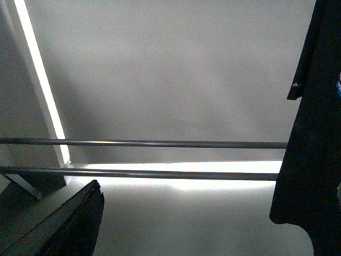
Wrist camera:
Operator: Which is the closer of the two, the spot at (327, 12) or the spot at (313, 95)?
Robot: The spot at (327, 12).
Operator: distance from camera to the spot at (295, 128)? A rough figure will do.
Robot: Approximately 73 cm.
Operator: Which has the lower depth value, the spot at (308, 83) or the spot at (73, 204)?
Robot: The spot at (73, 204).
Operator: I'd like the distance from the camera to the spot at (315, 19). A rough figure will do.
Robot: Approximately 60 cm.
